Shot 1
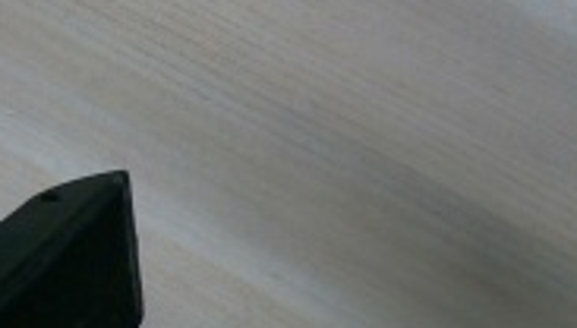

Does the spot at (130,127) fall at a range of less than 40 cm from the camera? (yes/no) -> yes
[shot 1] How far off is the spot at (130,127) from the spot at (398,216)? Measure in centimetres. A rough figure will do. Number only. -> 6
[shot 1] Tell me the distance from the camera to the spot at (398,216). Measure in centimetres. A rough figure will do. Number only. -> 15
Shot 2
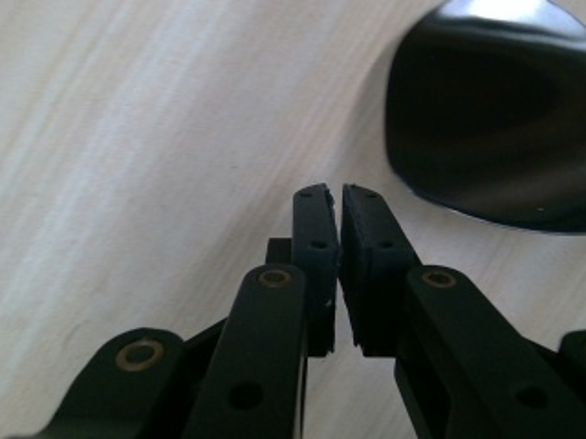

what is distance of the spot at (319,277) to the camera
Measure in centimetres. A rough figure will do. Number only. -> 8
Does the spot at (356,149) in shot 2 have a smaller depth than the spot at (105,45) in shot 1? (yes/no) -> yes
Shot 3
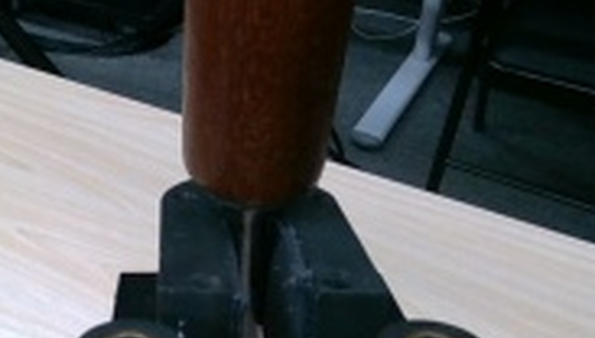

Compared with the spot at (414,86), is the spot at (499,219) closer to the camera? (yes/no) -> yes
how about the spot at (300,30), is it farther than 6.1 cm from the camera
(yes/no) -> yes
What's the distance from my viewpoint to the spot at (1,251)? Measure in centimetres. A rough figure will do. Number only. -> 45
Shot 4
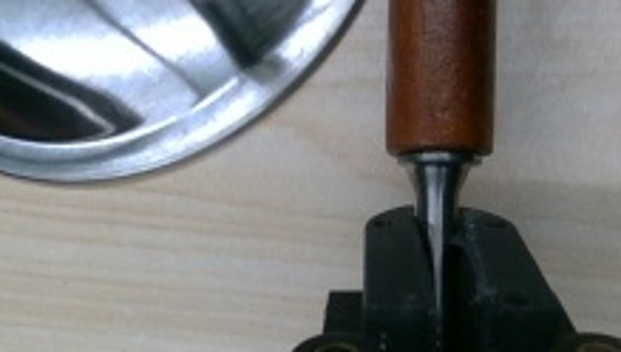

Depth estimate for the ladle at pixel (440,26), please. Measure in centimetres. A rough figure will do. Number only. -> 9
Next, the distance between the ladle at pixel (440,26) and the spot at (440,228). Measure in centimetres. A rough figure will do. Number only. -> 3
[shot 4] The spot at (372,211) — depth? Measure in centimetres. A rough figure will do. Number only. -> 14
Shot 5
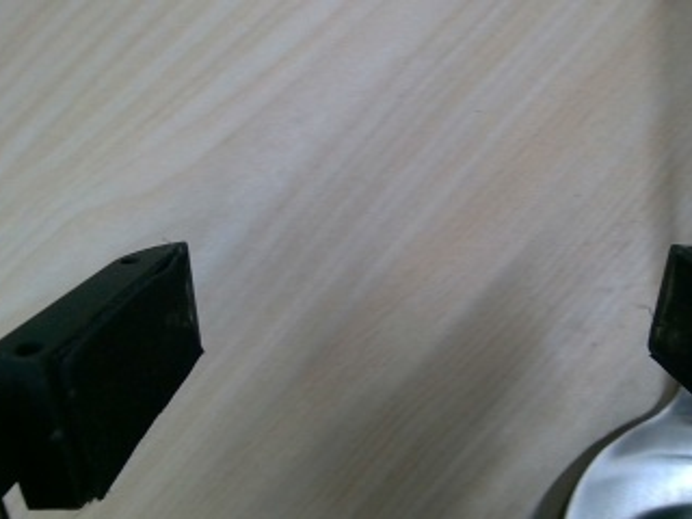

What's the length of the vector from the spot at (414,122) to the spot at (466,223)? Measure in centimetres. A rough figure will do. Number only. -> 3
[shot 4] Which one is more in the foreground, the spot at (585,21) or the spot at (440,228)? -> spot at (440,228)
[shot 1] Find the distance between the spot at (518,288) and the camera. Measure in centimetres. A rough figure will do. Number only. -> 14
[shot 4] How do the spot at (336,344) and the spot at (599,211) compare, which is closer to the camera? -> spot at (336,344)
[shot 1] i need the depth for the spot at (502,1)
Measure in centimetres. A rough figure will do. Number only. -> 15
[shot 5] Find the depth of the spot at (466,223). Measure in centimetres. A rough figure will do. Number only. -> 14
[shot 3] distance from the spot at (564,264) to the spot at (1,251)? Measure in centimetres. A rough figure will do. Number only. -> 37
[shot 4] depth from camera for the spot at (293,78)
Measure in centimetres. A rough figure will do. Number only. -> 14
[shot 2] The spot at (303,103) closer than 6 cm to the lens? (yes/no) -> no
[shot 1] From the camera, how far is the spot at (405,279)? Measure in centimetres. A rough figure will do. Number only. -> 15
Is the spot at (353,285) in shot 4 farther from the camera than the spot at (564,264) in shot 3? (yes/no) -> no
